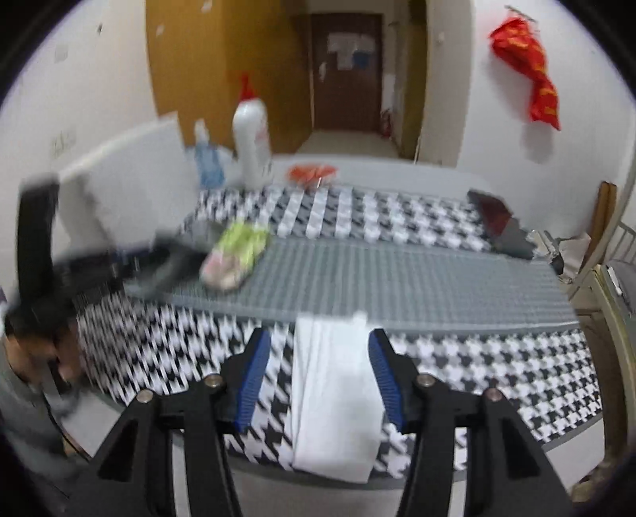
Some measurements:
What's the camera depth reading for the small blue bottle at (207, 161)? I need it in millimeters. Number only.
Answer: 379
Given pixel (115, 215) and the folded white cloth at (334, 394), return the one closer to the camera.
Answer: folded white cloth at (334, 394)
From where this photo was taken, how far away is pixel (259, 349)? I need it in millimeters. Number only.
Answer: 100
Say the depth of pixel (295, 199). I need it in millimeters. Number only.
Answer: 350
